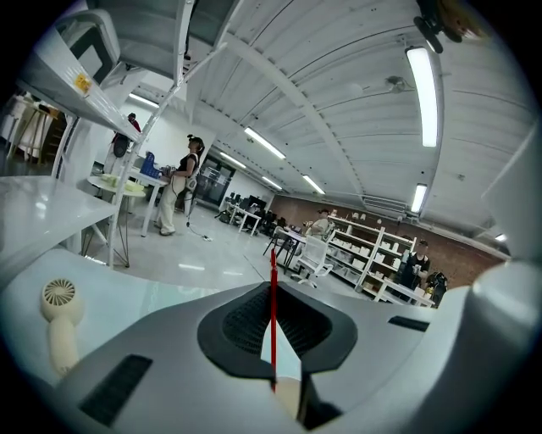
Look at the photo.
- greater camera distance (point (247,119), point (368,236)): Point (368,236)
- point (232,242)/point (321,190) farther from lens: Point (321,190)
- true distance point (232,242) to point (281,232): 1.15 metres
- estimated 3D distance, point (368,236) to point (247,119): 4.81 metres
- point (273,127) depth: 2.73 metres
